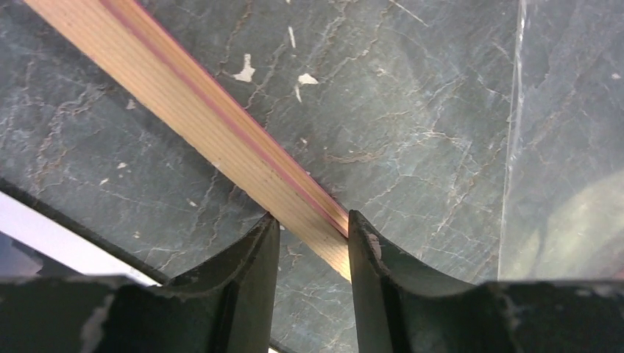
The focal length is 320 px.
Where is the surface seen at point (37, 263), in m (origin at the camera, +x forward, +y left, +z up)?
(0.139, 0.123, -0.038)

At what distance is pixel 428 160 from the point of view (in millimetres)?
159

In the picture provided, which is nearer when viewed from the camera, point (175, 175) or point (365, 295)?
point (365, 295)

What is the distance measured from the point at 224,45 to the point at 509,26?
4.83 inches

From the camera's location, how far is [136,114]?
0.408ft

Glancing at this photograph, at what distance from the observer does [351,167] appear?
152 mm

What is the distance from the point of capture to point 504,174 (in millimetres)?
172

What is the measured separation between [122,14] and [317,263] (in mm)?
137

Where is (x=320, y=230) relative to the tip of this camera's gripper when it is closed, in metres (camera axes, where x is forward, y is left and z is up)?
(-0.006, -0.003, -0.005)

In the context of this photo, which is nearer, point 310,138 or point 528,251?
point 310,138

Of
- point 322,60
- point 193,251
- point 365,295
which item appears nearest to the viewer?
point 365,295

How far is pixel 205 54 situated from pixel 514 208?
0.18 metres

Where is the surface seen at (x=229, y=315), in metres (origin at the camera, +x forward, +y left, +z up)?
(0.060, 0.017, -0.026)

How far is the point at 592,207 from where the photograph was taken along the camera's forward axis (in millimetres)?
196

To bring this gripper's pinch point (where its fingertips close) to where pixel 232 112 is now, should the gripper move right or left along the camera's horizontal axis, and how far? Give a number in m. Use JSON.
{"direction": "left", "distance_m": 0.031}

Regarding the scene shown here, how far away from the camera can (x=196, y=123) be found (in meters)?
0.11

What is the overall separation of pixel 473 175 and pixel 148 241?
0.17 meters

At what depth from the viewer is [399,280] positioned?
0.230ft

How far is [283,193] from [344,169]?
0.04 m

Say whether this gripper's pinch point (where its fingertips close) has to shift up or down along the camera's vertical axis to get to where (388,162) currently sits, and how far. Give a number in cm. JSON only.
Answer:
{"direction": "up", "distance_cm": 2.6}

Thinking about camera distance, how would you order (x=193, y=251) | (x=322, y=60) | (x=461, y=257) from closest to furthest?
(x=322, y=60), (x=193, y=251), (x=461, y=257)

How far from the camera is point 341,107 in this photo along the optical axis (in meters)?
0.14

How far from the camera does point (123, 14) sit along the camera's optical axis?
9.8 centimetres

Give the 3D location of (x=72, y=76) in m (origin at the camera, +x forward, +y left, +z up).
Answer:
(0.115, 0.089, 0.037)

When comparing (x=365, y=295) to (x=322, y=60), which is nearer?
(x=365, y=295)

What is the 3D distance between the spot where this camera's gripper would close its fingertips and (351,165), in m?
0.03

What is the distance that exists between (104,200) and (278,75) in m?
0.09
